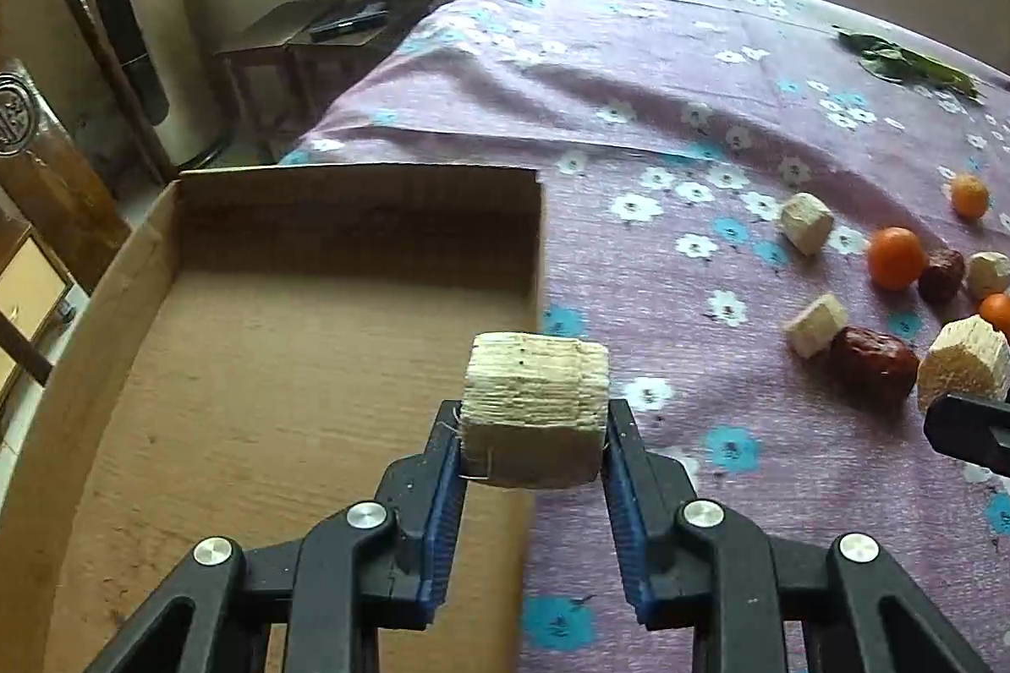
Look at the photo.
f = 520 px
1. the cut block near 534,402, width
2.9 cm
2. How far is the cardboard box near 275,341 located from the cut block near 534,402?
15.8 cm
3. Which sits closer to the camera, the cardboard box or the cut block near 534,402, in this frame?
the cut block
